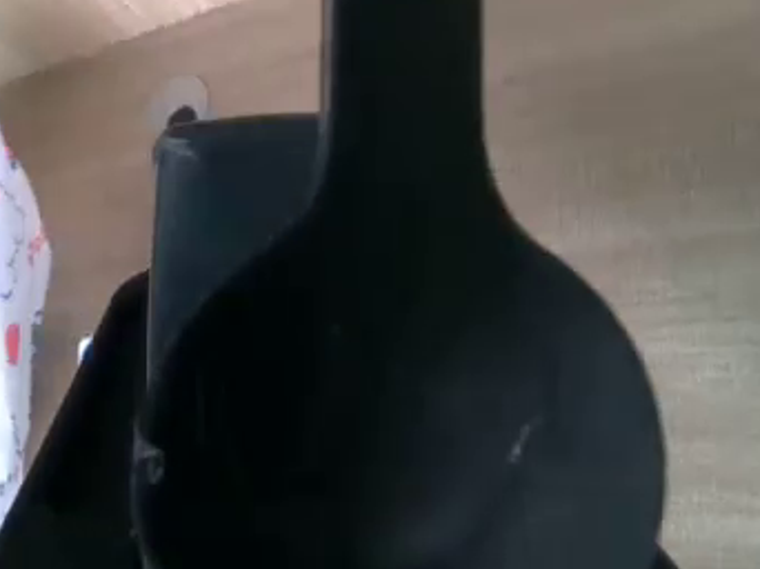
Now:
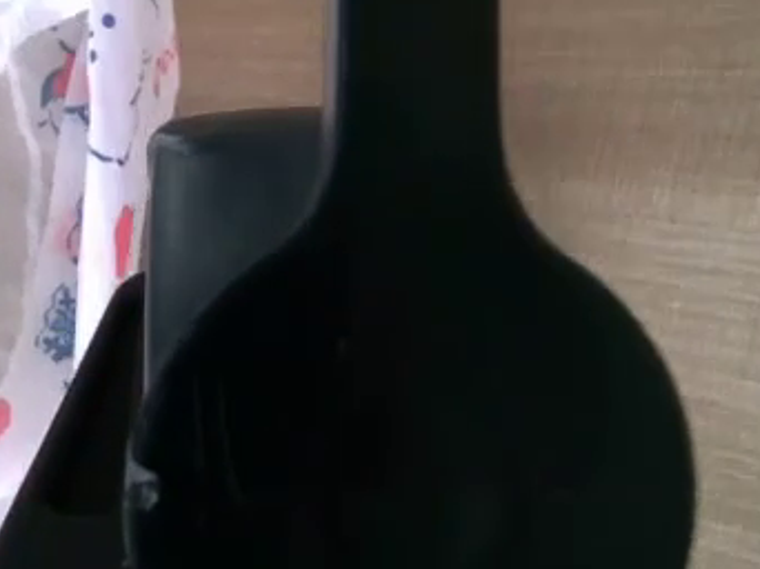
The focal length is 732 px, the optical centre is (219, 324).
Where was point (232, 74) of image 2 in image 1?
[84, 252]
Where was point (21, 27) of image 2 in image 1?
out of view
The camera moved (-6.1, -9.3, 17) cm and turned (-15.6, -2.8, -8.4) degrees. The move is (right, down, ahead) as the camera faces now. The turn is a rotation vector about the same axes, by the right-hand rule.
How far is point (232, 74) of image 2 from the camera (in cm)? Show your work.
Same point in image 1: (84, 252)
Lens distortion: small
Corrected for the turn = (84, 252) rotated by (15.6, 2.8, 8.4) degrees = (141, 24)
Parallax in x = 141 − 232 = -91 px
Pixels from centre = 141 − 219 = -78 px
Depth = (focal length × move right − pixels from centre × move ahead) ÷ parallax = (732 × (-6.1) − (-78) × 17) ÷ (-91) = (-4465.2 − (-1326)) ÷ (-91) = -3139.2 ÷ (-91) = 34.5 cm
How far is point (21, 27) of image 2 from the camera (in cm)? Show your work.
Same point in image 1: out of view, so can't triangulate
Depth ≈ 34.2 cm
